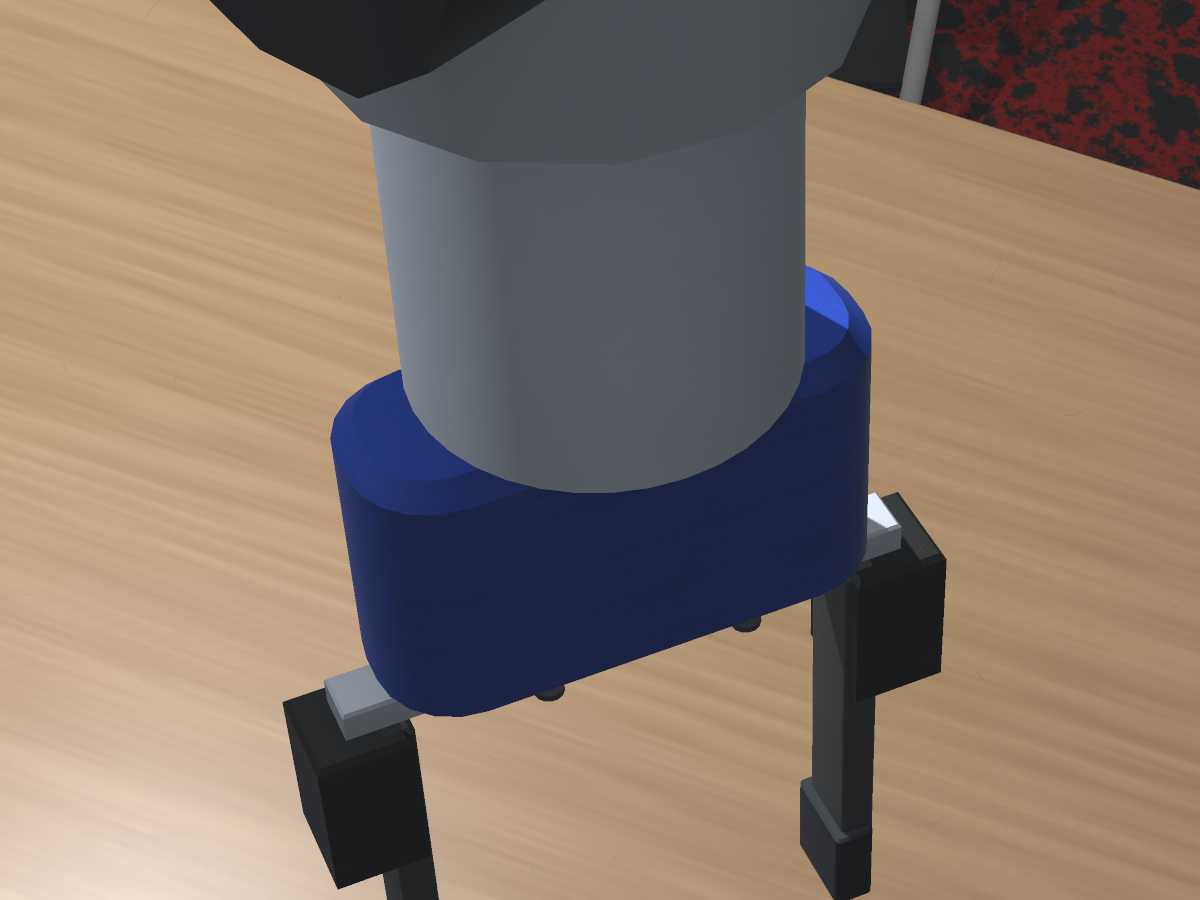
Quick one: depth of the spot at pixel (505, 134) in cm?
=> 34.9 cm.
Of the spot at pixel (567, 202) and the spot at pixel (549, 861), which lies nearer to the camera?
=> The spot at pixel (567, 202).
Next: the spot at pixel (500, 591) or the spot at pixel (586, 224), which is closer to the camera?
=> The spot at pixel (586, 224).
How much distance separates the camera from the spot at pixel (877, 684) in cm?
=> 48.8 cm.
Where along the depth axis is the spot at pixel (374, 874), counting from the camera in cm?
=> 46.7 cm.
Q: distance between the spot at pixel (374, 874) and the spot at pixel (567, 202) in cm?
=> 14.7 cm.
